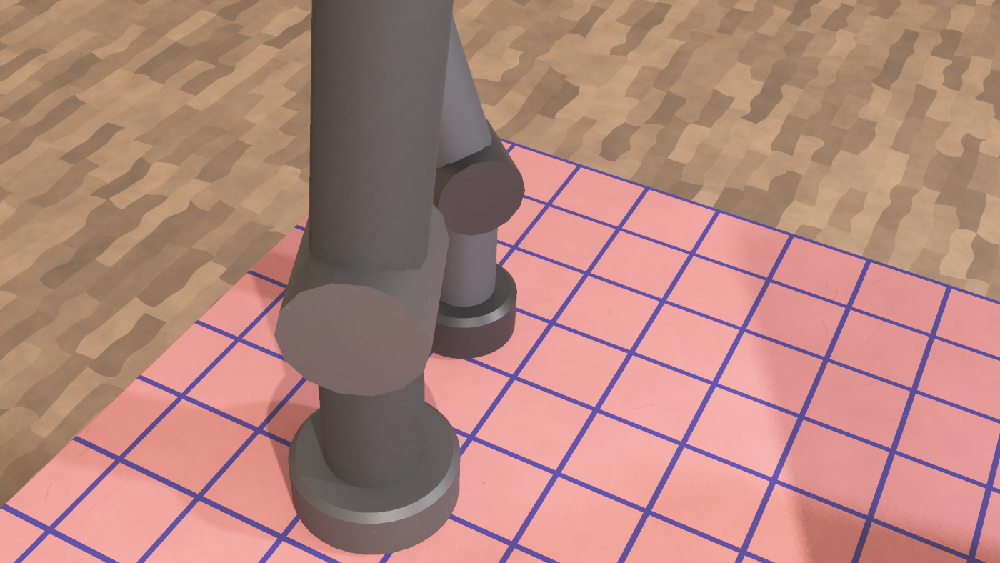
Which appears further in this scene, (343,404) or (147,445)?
(147,445)

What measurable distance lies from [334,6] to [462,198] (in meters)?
0.230

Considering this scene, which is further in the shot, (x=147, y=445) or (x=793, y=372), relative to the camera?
(x=793, y=372)

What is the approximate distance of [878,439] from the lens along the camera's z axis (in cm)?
70.3

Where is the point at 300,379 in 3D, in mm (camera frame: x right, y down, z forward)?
(-122, 60, 723)

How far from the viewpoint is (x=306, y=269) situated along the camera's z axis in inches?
20.61

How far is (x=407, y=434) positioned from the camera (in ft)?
1.978

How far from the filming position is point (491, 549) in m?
0.634

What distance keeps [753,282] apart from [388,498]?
1.051 feet

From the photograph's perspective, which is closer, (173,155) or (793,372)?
(793,372)

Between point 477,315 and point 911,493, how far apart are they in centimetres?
27.2

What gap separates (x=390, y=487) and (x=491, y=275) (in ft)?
0.526

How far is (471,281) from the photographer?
2.337ft

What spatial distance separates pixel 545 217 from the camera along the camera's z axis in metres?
0.850

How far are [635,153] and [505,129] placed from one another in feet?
0.797

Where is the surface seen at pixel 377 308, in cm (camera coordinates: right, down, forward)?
(-5.4, 1.2, 51.6)

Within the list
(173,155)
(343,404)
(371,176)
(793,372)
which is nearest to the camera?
(371,176)

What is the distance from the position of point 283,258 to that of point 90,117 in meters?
1.498

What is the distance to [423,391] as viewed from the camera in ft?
1.978

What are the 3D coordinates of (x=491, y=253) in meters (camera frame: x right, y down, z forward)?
(-0.005, -0.016, 0.708)

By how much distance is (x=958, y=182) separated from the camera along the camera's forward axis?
6.887 feet

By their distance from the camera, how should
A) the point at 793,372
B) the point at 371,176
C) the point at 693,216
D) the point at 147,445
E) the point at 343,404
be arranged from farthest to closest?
the point at 693,216
the point at 793,372
the point at 147,445
the point at 343,404
the point at 371,176

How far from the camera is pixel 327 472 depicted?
2.051 feet
